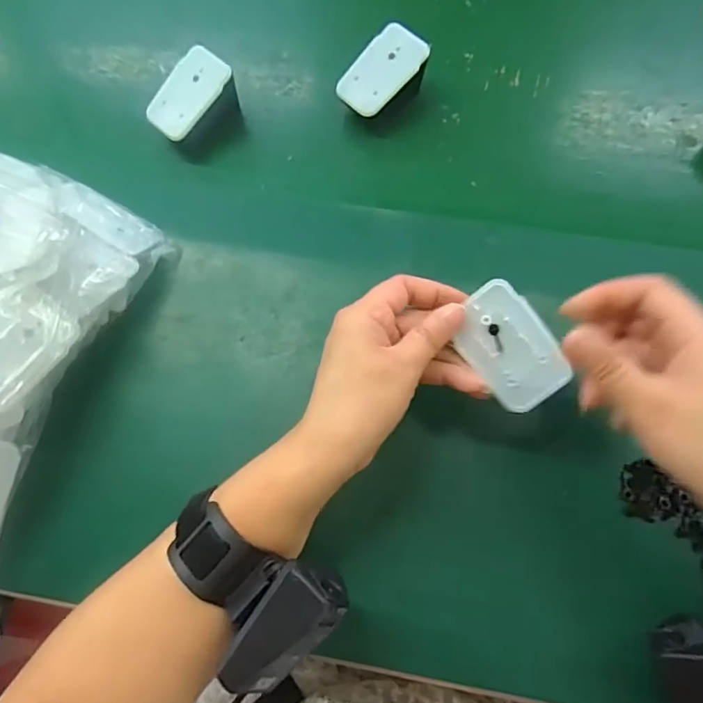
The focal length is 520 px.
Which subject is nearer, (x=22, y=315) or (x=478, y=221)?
(x=22, y=315)

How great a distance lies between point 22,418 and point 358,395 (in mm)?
200

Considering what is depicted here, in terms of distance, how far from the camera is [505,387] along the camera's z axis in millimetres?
295

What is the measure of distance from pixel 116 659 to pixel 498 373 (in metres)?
0.24

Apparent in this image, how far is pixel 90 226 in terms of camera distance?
340 millimetres

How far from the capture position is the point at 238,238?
38.3 cm

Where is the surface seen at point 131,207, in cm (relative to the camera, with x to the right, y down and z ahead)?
(-15.8, -10.4, 37.7)

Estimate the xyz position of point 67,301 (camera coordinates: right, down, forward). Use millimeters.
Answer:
(-170, -30, 314)

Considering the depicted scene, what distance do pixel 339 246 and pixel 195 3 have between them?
0.48m

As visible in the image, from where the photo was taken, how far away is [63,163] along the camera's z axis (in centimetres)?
39.7

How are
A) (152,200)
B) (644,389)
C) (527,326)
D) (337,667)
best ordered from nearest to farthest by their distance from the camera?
(644,389) < (527,326) < (152,200) < (337,667)

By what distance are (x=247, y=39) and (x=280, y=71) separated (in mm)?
327

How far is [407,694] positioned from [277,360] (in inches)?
10.99

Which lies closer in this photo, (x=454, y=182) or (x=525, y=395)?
(x=525, y=395)

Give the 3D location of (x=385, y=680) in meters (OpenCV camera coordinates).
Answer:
(0.027, 0.258, 0.411)

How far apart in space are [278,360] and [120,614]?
0.17 m

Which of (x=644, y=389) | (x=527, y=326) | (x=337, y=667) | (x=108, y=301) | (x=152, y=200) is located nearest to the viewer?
(x=644, y=389)

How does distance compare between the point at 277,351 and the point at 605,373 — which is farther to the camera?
the point at 277,351

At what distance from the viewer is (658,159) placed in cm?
39.8

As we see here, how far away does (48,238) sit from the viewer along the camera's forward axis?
28.9 centimetres

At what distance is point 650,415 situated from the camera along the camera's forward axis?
0.24 m

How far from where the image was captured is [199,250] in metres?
0.38

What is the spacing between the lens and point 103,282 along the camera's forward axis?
0.33m
